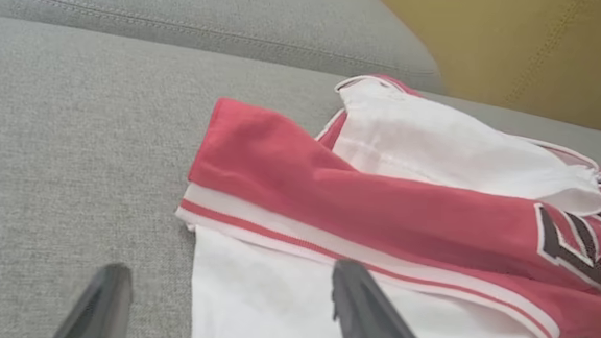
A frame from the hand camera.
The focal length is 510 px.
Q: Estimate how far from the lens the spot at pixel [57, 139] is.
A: It's 22 centimetres away.
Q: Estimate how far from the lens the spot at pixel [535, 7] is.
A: It's 66 centimetres away.
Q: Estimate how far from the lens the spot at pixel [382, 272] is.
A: It's 21 centimetres away.
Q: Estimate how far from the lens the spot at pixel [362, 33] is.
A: It's 65 centimetres away.
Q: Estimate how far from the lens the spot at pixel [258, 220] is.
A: It's 20 centimetres away.
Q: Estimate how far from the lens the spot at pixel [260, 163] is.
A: It's 20 centimetres away.
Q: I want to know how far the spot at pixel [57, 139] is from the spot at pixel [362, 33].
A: Straight line: 49 centimetres.
